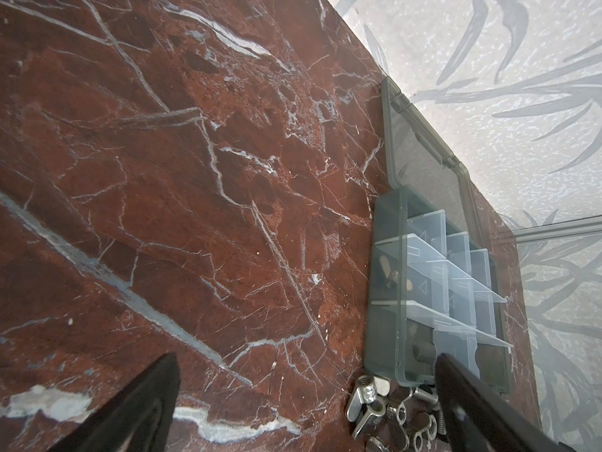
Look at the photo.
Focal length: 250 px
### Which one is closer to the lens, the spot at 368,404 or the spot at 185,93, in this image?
spot at 185,93

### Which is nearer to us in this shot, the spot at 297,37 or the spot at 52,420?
spot at 52,420

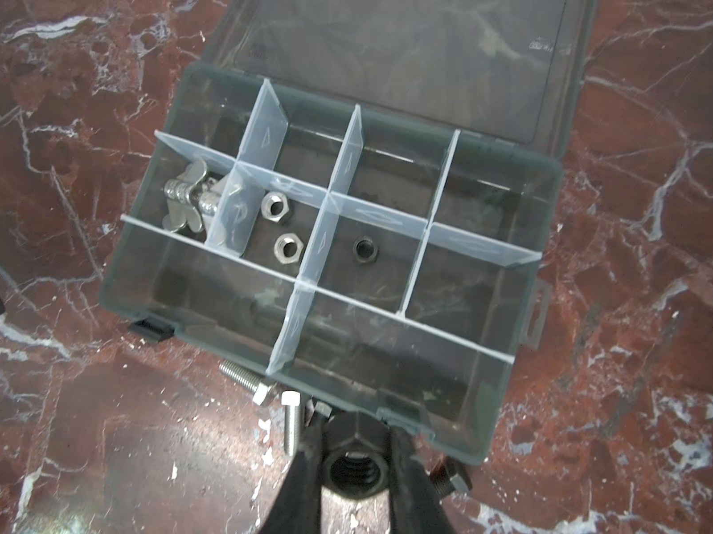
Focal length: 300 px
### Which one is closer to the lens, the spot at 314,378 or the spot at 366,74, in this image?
spot at 314,378

